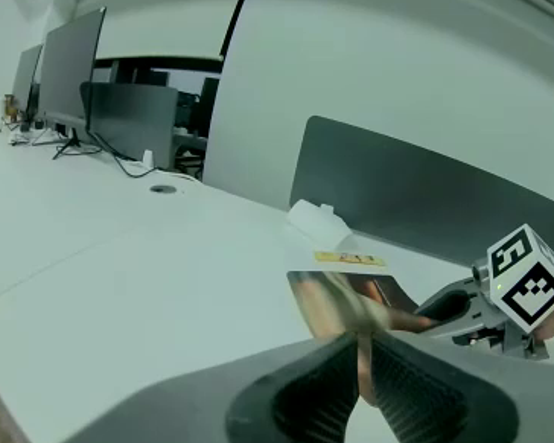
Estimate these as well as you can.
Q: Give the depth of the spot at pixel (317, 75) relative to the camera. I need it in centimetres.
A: Approximately 72.1 centimetres.
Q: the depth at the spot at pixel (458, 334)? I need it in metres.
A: Approximately 0.186 metres.
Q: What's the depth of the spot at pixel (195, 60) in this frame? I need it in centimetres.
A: The depth is 93.8 centimetres.
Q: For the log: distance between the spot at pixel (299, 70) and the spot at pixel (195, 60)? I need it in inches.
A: 20.3 inches or so.
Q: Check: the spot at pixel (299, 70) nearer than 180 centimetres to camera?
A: yes
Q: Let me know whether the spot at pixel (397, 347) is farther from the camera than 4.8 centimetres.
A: yes
